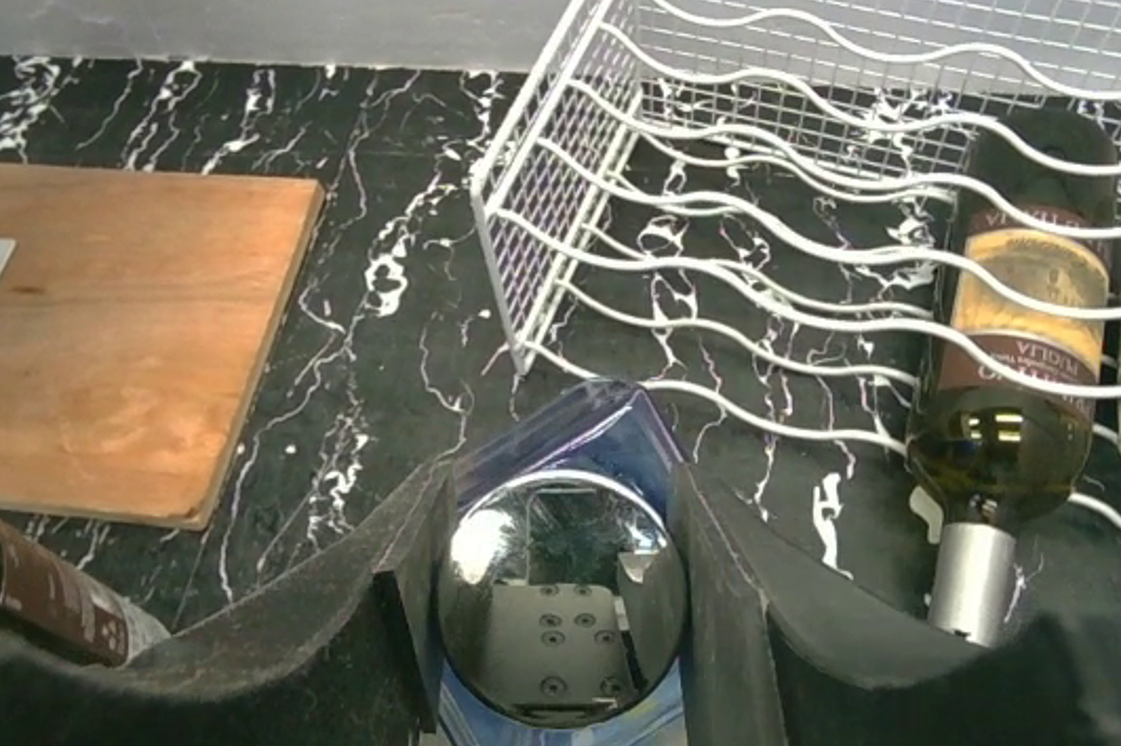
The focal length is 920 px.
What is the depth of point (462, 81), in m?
0.608
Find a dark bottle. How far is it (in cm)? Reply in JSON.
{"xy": [999, 433], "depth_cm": 37.8}
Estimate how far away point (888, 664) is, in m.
0.068
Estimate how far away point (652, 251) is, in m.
0.522
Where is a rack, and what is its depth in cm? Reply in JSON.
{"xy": [782, 62], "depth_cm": 57.0}
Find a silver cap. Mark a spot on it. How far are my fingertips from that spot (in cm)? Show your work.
Where the fingertips would meet: at (565, 485), depth ≈ 14.9 cm
Silver cap: at (974, 578), depth ≈ 36.0 cm
Forward = object depth − fingertip depth = 36.0 − 14.9 = 21.1 cm
Right of the fingertips ≈ 15.9 cm
Down from the fingertips ≈ 6.4 cm
Distance = √(forward² + right² + down²) = √(21.1² + 15.9² + 6.4²) = 27.2 cm
